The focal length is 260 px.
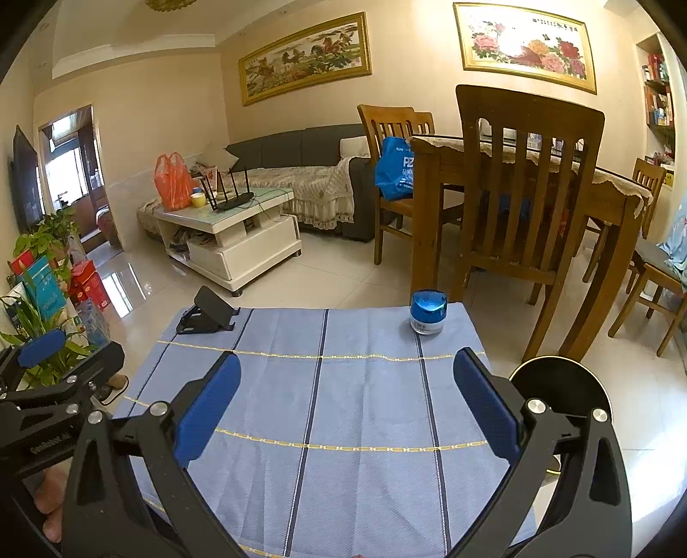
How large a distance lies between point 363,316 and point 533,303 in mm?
1114

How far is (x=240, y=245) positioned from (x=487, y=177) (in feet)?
3.991

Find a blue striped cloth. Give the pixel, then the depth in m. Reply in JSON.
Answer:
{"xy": [334, 408], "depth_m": 0.324}

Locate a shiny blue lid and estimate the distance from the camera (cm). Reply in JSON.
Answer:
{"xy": [428, 312], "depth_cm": 40.9}

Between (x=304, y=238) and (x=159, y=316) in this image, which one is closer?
(x=159, y=316)

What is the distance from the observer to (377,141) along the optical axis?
1.226 meters

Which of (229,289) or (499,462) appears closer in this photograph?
(499,462)

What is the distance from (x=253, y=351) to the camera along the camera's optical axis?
0.424 metres

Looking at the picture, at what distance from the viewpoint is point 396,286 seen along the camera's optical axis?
1.343 metres

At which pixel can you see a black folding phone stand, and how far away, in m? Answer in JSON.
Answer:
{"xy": [208, 316], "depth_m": 0.501}

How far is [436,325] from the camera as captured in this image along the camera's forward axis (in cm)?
41.9

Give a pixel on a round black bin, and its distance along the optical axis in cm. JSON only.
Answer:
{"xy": [560, 387], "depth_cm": 36.0}

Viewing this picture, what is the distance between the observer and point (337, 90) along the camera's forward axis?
212.9cm

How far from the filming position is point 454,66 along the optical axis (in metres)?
1.520

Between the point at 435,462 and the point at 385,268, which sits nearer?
the point at 435,462

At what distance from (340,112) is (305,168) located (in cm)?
68.5

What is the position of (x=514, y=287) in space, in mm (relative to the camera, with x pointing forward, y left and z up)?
(1251, -929, -63)

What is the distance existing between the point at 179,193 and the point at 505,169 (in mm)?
1877

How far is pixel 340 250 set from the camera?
174.5 centimetres

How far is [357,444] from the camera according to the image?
27.5 cm

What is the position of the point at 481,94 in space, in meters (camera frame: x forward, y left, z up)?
(0.478, -0.337, 0.454)
